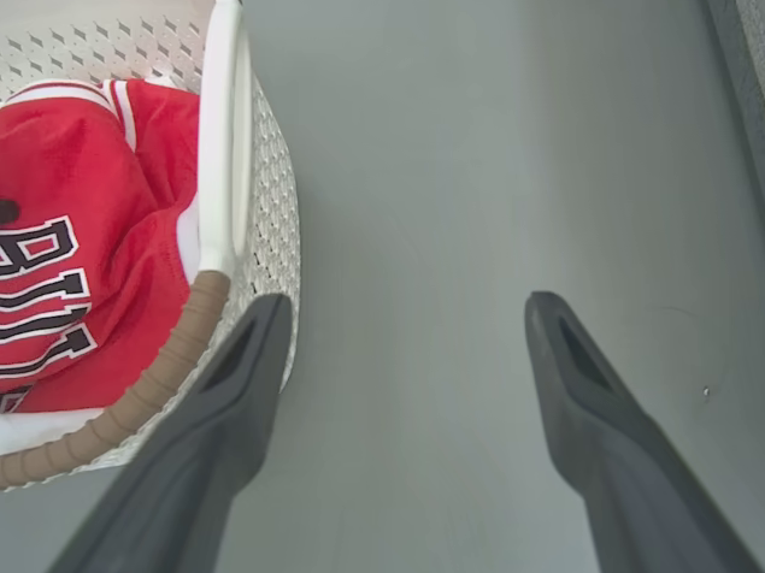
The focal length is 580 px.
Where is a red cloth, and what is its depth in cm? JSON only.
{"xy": [29, 317], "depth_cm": 23.9}
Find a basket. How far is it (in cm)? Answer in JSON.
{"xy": [88, 0], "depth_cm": 27.1}
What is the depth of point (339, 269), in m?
0.337
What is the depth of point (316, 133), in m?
0.366
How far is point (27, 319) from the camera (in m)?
0.238
